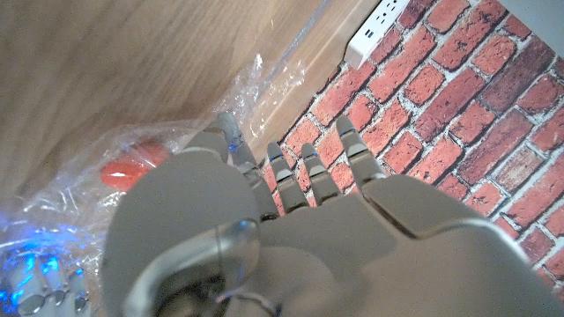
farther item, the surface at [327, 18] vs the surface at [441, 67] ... The surface at [441, 67]
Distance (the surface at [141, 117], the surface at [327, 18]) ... 26 cm
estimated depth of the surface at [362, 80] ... 49 cm
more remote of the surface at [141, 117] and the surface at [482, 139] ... The surface at [482, 139]
